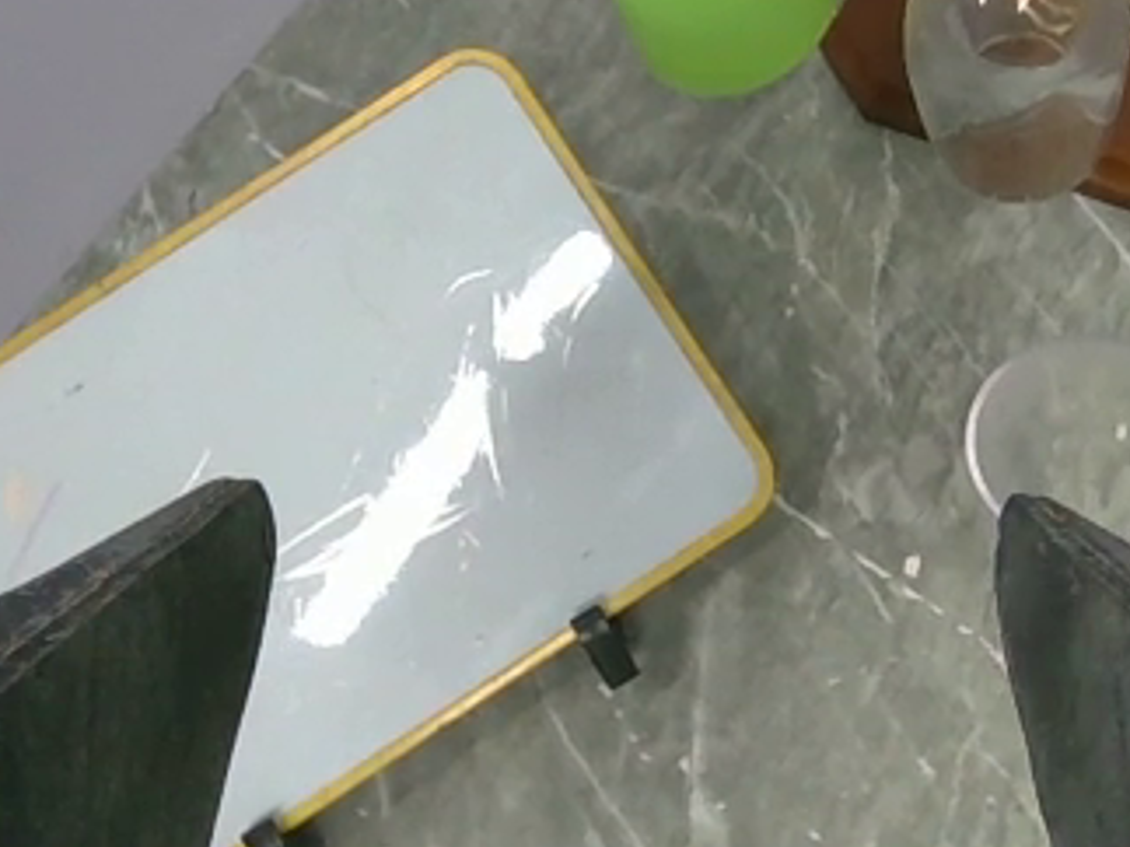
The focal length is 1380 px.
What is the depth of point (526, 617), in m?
0.52
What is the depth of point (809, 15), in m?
0.49
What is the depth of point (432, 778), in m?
0.54
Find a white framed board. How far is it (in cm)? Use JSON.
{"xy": [316, 425], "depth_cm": 51.6}
